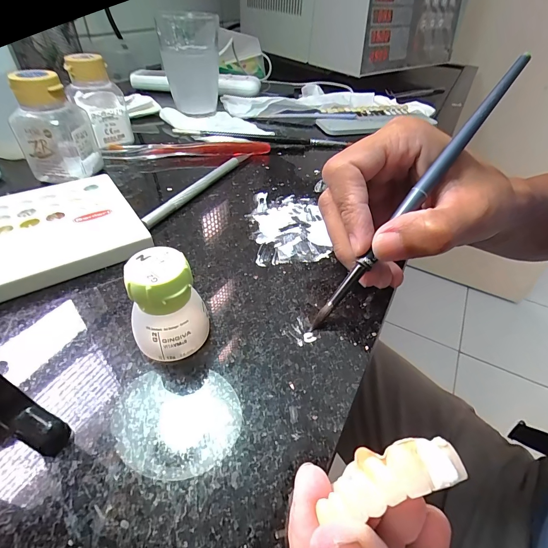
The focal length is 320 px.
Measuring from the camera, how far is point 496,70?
2.727 feet

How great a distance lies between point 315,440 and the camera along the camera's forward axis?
119 mm

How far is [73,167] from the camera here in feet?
0.80

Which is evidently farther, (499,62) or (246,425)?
(499,62)

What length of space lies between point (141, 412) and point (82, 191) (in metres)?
0.17

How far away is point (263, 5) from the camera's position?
24.36 inches

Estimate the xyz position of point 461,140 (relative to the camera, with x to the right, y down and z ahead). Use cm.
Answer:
(9.2, -6.5, 15.5)

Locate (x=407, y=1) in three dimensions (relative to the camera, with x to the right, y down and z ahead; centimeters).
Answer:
(23.2, -47.2, 54.8)

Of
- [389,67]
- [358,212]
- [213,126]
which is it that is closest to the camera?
[358,212]

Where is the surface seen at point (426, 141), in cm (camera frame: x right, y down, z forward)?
(7.5, -6.5, 15.7)

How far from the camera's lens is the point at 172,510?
0.334ft

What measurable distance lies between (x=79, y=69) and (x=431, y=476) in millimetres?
348

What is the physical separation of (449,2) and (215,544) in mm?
880

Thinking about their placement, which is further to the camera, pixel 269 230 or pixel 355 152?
pixel 269 230

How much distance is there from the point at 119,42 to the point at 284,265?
668 mm

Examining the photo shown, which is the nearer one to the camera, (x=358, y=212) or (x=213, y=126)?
(x=358, y=212)

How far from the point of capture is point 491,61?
2.683 ft

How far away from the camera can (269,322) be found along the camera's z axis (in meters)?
0.16

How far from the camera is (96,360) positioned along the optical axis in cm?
13.9

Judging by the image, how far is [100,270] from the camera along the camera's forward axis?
0.18 meters

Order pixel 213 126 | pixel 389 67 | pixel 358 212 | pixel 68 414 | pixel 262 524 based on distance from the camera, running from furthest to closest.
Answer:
pixel 389 67 → pixel 213 126 → pixel 358 212 → pixel 68 414 → pixel 262 524

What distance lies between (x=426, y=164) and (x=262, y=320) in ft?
0.38
